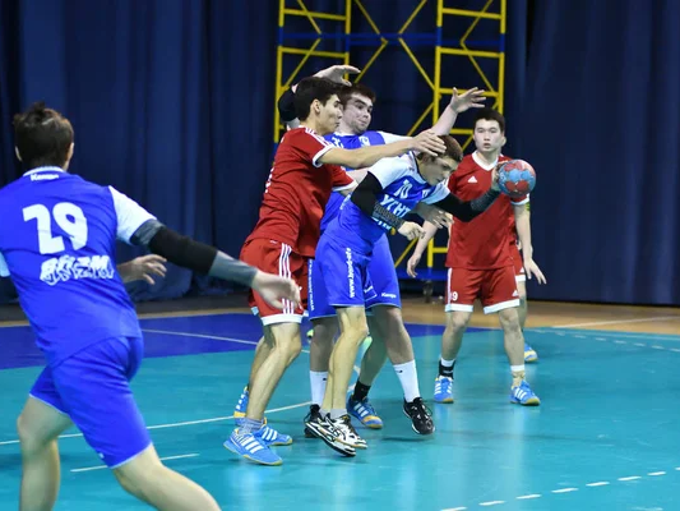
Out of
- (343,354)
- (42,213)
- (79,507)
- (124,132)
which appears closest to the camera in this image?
(42,213)

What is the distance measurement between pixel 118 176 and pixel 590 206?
5531 mm

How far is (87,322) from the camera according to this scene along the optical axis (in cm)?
623

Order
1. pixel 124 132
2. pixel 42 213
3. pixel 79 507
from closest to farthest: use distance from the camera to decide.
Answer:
pixel 42 213 < pixel 79 507 < pixel 124 132

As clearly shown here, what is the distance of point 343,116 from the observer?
12.5 metres

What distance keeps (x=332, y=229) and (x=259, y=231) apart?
0.49 m

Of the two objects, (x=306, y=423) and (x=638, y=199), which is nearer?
(x=306, y=423)

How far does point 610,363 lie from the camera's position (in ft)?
51.9

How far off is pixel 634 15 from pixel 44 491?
57.3 ft

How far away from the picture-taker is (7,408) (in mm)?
12221

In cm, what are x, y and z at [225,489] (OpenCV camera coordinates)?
(-50, 103, 901)

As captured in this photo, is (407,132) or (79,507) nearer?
(79,507)

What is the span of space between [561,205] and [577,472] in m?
14.8

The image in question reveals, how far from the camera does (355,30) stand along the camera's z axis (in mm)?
26174

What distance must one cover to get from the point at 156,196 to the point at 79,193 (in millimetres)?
17366

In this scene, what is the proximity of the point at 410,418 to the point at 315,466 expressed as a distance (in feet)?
5.35

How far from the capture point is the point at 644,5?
23.2 m

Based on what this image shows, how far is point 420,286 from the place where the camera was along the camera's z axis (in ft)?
84.5

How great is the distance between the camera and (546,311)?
22842 millimetres

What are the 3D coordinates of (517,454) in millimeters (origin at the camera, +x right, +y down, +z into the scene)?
(892, 997, 10288)

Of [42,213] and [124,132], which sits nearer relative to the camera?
[42,213]

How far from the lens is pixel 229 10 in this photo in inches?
978

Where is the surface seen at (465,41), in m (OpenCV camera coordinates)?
(1.53, -2.61, 24.98)
